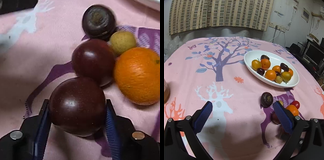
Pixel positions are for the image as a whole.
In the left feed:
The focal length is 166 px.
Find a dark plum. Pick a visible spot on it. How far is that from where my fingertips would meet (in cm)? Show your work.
Where the fingertips would meet: at (79, 107), depth ≈ 12.9 cm
Dark plum: at (77, 106), depth ≈ 10.1 cm
Forward = object depth - fingertip depth = 10.1 - 12.9 = -2.8 cm
Right of the fingertips ≈ -0.2 cm
Down from the fingertips ≈ -0.9 cm
Total distance = sqrt(forward^2 + right^2 + down^2) = sqrt((-2.8)^2 + (-0.2)^2 + (-0.9)^2) = 2.9 cm
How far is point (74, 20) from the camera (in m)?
0.206
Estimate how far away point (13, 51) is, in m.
0.202
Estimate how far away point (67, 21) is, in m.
0.209
